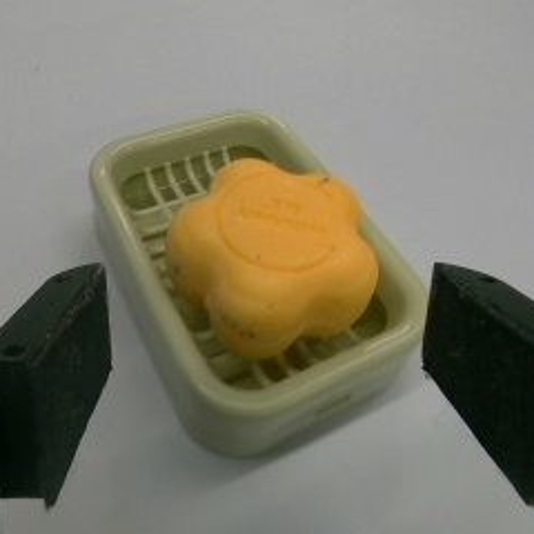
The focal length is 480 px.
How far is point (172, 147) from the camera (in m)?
0.19
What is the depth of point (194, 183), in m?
0.20
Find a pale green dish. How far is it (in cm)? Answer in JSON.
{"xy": [147, 161], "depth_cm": 19.2}
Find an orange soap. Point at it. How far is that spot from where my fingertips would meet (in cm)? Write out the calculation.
Where the fingertips would meet: at (257, 299), depth ≈ 11.4 cm
Orange soap: at (272, 254), depth ≈ 14.3 cm
Forward = object depth - fingertip depth = 14.3 - 11.4 = 2.9 cm
Right of the fingertips ≈ 0.7 cm
Down from the fingertips ≈ -1.1 cm
Straight-line distance = √(forward² + right² + down²) = √(2.9² + 0.7² + (-1.1)²) = 3.2 cm
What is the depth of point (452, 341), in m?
0.09
